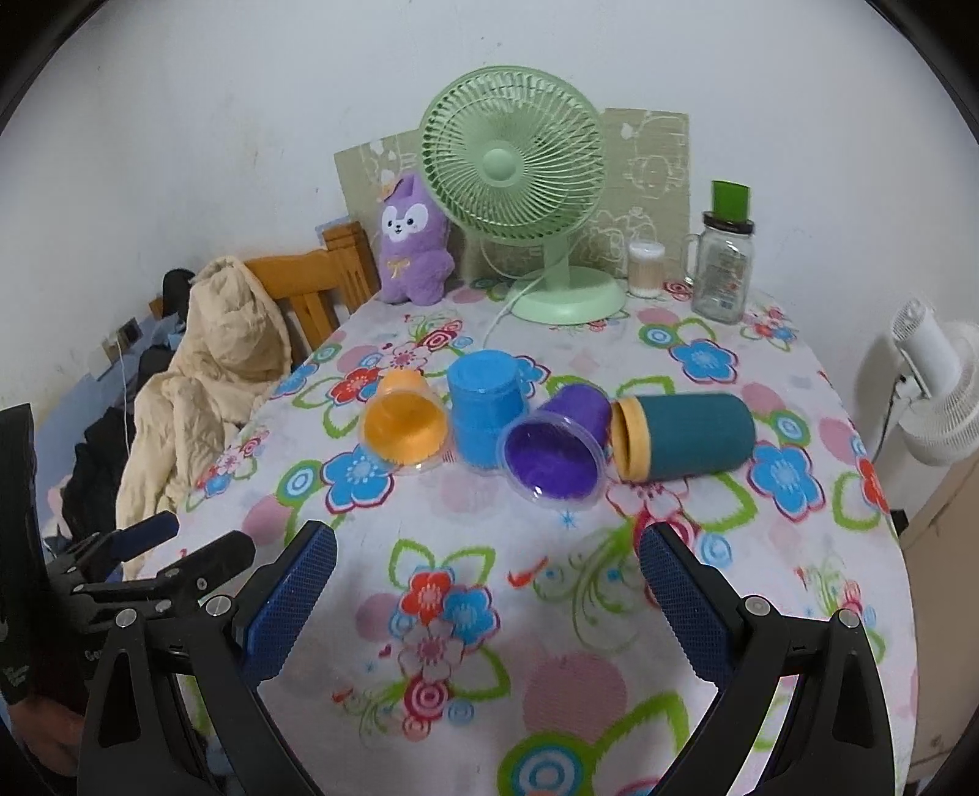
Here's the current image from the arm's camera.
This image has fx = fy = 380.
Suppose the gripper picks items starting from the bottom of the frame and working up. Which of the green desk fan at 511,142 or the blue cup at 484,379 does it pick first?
the blue cup
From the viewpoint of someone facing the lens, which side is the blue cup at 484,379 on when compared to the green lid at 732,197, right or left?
right
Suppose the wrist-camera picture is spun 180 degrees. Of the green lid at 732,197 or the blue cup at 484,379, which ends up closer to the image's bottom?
the green lid
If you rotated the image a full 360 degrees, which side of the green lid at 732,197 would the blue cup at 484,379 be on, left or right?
left
